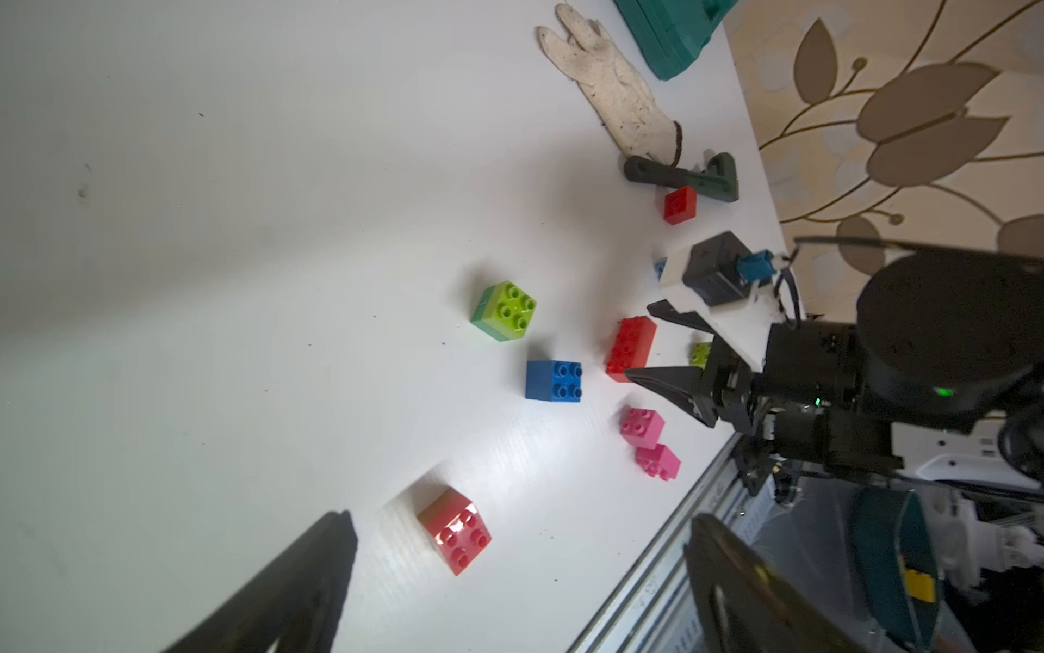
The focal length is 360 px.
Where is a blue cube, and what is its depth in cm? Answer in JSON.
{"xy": [552, 377], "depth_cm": 29.5}
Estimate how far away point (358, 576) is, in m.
0.240
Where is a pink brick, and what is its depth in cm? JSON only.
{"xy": [658, 461], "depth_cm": 36.7}
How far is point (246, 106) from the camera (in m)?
0.231
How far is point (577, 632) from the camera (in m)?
0.329
